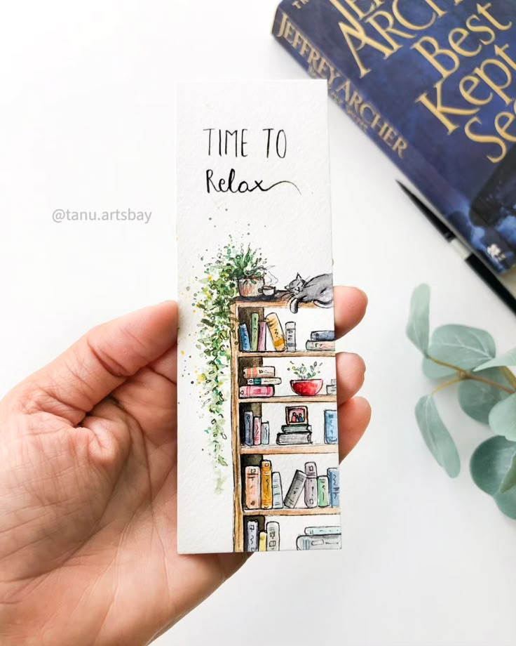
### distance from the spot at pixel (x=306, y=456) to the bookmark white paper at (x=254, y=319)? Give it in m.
0.046 metres

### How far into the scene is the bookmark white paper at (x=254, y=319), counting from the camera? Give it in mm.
306 millimetres

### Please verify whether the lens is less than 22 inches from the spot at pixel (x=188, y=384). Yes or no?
yes

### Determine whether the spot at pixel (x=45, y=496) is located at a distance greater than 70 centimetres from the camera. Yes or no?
no

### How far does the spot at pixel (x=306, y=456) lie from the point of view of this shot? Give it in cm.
30.4 centimetres

